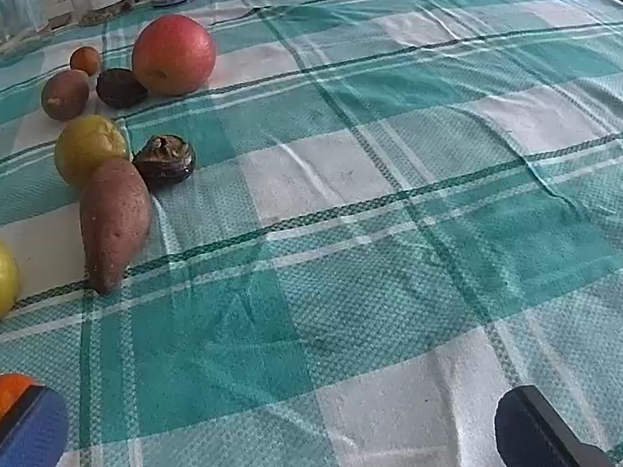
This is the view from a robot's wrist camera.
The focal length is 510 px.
Prompt: After mirroring the image left-to-right, which would appear higher, the small orange at 4,388 or the sweet potato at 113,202?
Response: The sweet potato

Prompt: If the photo were rotated 90 degrees clockwise, which would be further right: the small orange at 4,388 or the yellow fruit at 90,139?
Response: The yellow fruit

Prompt: Gust hitting the sweet potato on its centre-facing side: would it move left or right in the photo?
Response: Left

Prompt: Which would a lidar pulse from the camera bounce back from sooner: the small orange at 4,388 or the yellow fruit at 90,139?
Response: The small orange

Prompt: After a quarter turn to the right, which edge would the sweet potato be closer to, the bottom or top?
Response: Top

